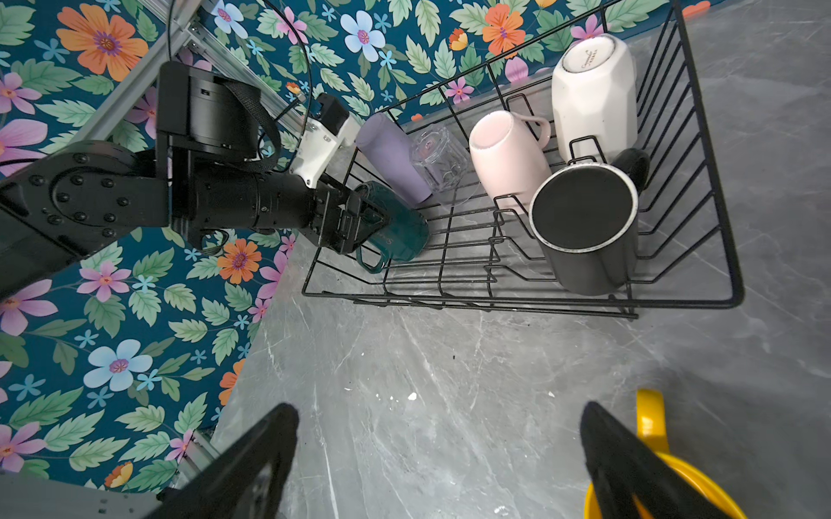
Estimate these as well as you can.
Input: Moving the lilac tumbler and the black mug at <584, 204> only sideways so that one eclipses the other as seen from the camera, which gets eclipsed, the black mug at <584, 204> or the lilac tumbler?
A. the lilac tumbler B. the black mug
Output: A
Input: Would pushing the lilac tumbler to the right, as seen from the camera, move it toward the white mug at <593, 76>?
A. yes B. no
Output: A
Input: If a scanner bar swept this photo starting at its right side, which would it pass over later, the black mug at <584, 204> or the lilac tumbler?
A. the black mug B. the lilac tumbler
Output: B
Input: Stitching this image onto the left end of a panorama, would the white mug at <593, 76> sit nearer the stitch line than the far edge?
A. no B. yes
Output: B
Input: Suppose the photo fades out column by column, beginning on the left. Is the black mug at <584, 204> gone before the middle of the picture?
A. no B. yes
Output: A
